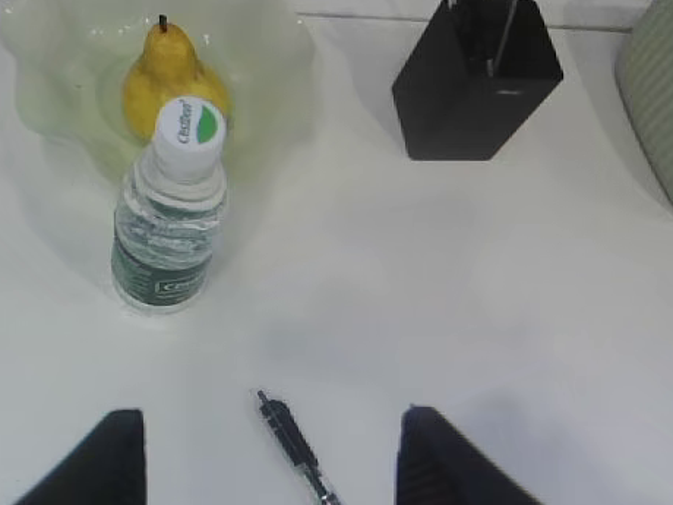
1. Along the approach vector, what's the offset from the TCP to the pear? No need to be exact.
38 centimeters.
2. Is 20 centimeters more than the distance from the fingertips to the pen holder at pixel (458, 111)? Return a boolean.
False
3. Find the gripper displacement, left-right and up-down in the camera view, that aligns it with the bottle cap. No need to be exact.
Left 3 centimeters; up 2 centimeters.
4. What two moves in the plane perpendicular to the gripper's axis would put the TCP in line with the pear? No need to be exact.
Left 7 centimeters; up 2 centimeters.
5. In the approach direction, what's the distance between the fingertips and the bottle cap? No need to be exact.
22 centimeters.
